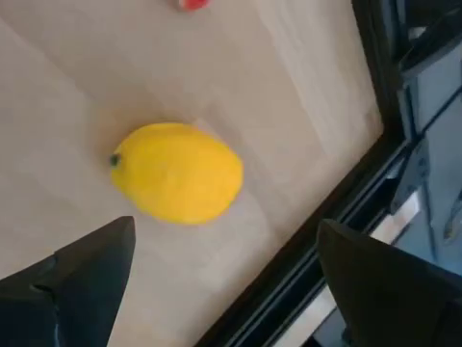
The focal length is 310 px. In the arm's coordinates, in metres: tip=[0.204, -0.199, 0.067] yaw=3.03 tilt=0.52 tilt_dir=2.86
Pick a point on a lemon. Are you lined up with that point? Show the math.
Lemon: at (177, 172)
Spot straight below the gripper: (179, 181)
Offset right in the picture: about 0.000 m
Offset up in the picture: about 0.004 m
Picture right, in the arm's axes = (cos(yaw), sin(yaw)) = (cos(3.03), sin(3.03)) = (-0.994, 0.111)
Picture up, in the arm's axes = (-sin(yaw), cos(yaw)) = (-0.111, -0.994)
Move = offset right * picture right + offset up * picture up = 0.000 * (-0.994, 0.111) + 0.004 * (-0.111, -0.994) = (0.000, -0.004) m
New position = tip + move = (0.204, -0.199) + (0.000, -0.004) = (0.204, -0.203) m
Length of the move = sqrt(0.000^2 + (-0.004)^2) = 0.004 m
Lined up (within 0.02 m)? 0.004 < 0.02, so yes
